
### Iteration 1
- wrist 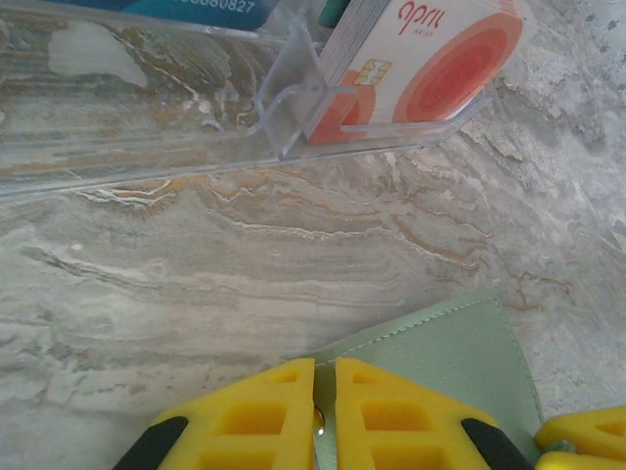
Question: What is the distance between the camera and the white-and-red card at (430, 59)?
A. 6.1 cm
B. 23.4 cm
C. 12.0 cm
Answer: C

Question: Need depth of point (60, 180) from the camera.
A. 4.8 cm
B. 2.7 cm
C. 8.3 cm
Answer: C


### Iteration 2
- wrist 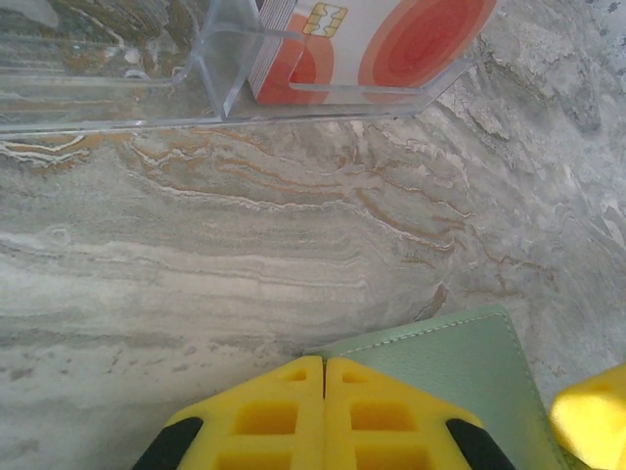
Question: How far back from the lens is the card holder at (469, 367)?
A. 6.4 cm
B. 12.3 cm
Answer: B

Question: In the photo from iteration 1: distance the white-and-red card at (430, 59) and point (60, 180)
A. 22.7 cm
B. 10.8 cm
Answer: B

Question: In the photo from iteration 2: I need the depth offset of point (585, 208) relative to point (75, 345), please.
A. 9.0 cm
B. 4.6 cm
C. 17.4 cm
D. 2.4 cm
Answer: C

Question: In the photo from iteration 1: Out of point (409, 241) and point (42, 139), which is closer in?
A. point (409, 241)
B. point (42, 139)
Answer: B

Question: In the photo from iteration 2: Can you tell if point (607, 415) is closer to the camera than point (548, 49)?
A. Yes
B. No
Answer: A

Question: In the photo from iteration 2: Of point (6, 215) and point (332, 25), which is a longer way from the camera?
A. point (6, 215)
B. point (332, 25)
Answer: B

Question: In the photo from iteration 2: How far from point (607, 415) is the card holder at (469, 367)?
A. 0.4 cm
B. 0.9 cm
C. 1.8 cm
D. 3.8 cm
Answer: D

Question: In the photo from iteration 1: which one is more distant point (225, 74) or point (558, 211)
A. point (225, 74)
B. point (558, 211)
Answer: B

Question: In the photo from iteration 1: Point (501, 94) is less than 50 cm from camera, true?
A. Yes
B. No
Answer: A

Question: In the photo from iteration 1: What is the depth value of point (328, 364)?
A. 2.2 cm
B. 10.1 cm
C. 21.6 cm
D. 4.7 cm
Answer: B

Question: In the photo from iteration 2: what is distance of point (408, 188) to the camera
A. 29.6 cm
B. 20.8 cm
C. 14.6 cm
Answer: C

